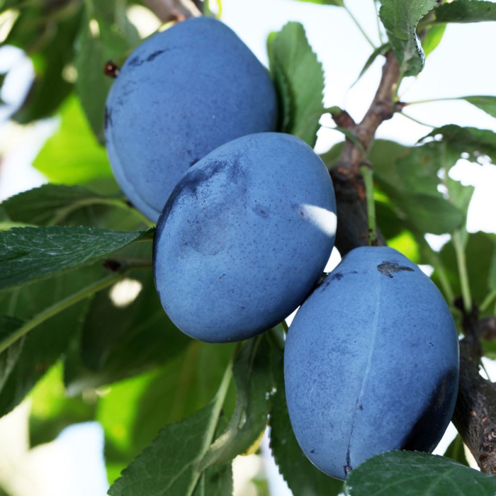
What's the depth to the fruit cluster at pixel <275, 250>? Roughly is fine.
21cm.
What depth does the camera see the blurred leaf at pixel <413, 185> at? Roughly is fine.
28cm.
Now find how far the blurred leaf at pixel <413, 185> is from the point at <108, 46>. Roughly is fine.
12cm.
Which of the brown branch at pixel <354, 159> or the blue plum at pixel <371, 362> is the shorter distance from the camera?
The blue plum.
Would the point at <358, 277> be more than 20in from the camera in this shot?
No.
